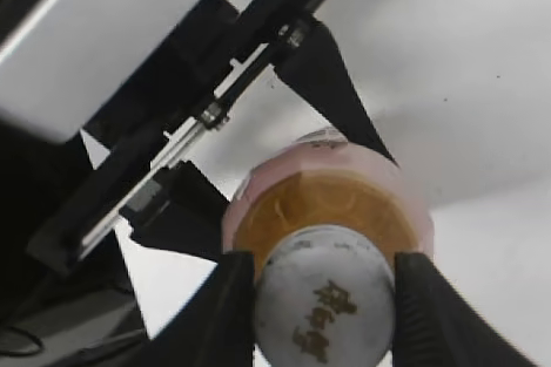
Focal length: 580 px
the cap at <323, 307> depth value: 9.9 cm.
